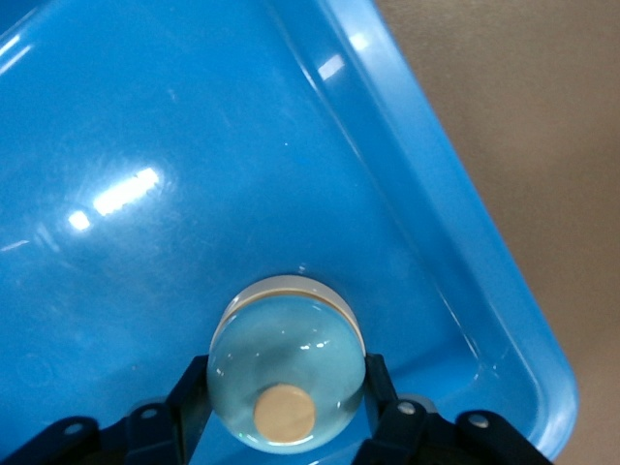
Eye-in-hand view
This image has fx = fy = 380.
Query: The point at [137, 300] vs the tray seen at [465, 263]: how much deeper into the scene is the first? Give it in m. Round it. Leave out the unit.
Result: 0.04
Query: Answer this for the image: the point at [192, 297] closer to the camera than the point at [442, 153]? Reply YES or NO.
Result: NO
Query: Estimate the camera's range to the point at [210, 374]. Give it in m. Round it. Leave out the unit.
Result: 0.13
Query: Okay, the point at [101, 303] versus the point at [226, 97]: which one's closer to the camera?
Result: point at [226, 97]
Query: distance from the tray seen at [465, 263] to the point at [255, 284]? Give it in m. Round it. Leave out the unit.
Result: 0.08
